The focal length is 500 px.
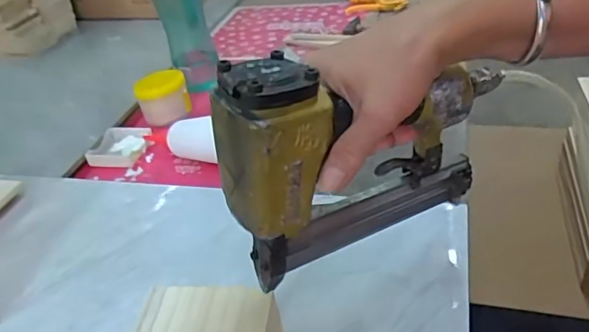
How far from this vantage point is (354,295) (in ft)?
1.46

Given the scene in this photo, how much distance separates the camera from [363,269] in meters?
0.47

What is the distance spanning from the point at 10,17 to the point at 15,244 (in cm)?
65.9

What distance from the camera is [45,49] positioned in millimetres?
1078

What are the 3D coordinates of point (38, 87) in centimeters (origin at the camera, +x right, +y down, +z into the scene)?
(-47.1, -14.6, 92.9)

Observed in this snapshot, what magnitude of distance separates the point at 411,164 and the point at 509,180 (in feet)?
2.26

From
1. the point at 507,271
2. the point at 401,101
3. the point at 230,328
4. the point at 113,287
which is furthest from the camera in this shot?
the point at 507,271

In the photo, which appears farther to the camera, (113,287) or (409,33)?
(113,287)

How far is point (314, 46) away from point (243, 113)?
0.70m

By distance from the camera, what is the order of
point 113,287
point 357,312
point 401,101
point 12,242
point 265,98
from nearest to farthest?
point 265,98 < point 401,101 < point 357,312 < point 113,287 < point 12,242

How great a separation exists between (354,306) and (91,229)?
31.0 cm

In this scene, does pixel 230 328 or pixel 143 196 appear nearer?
pixel 230 328

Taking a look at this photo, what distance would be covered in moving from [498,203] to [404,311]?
660 mm

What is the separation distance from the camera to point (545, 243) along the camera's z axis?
100.2 cm

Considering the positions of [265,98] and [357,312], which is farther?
[357,312]

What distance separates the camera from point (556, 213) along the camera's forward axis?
3.268 feet

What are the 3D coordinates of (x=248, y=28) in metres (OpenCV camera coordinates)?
(-0.098, -0.292, 1.073)

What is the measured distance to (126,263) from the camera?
1.686 ft

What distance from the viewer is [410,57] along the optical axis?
304 mm

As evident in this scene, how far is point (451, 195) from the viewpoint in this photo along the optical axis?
440 millimetres

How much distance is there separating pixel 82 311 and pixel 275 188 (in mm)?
286

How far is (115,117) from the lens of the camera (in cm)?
79.1

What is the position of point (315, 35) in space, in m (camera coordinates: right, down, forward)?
(0.042, -0.254, 0.979)
